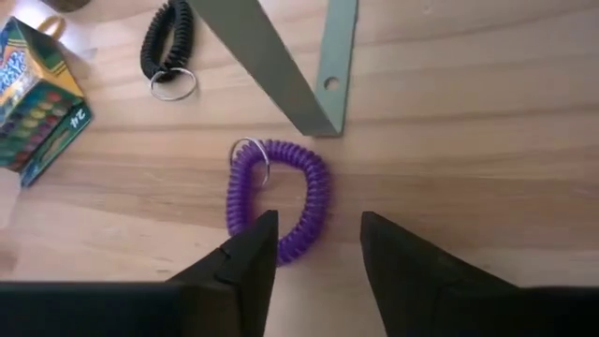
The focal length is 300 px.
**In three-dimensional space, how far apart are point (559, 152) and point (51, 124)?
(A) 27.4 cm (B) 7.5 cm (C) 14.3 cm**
A

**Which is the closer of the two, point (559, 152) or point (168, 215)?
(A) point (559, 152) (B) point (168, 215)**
A

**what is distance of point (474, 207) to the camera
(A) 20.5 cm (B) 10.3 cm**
B

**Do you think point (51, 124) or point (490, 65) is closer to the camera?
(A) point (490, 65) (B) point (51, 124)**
A

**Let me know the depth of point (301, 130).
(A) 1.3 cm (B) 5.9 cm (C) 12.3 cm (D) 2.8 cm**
C

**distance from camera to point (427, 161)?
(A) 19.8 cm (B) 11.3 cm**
B

